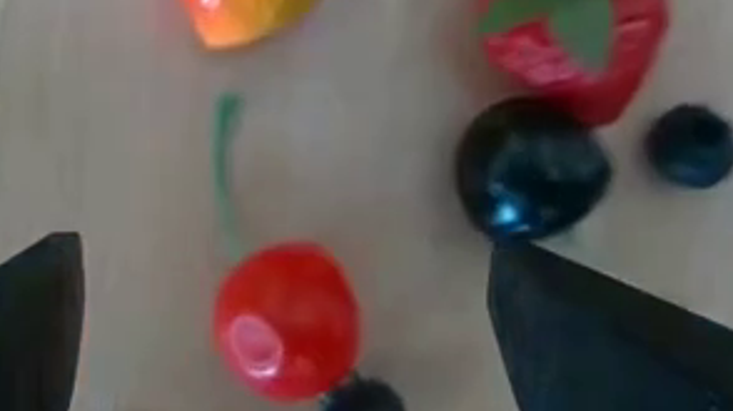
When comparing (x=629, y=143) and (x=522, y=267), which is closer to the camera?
(x=522, y=267)

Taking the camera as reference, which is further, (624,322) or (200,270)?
(200,270)

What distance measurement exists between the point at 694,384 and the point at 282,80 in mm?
91

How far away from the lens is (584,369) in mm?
92

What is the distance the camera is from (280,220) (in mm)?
148

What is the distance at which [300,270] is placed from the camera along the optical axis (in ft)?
0.45

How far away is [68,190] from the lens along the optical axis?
138mm

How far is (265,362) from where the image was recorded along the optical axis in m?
0.13

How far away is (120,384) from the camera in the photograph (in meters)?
0.14

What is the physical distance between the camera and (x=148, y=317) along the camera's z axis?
14.3 cm

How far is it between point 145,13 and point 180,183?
32 mm

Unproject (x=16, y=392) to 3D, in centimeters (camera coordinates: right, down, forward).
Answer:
(-3.5, 1.9, 7.8)

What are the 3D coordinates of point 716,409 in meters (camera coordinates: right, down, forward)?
(0.028, 0.016, 0.073)

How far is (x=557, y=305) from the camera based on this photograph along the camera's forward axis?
0.10 metres

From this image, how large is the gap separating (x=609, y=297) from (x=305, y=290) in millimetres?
54

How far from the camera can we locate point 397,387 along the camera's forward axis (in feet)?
0.51

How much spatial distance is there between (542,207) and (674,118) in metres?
0.04

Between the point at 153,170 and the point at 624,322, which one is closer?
the point at 624,322

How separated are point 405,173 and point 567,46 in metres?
0.04

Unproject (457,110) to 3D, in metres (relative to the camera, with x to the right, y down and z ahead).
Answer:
(0.016, -0.018, 0.156)
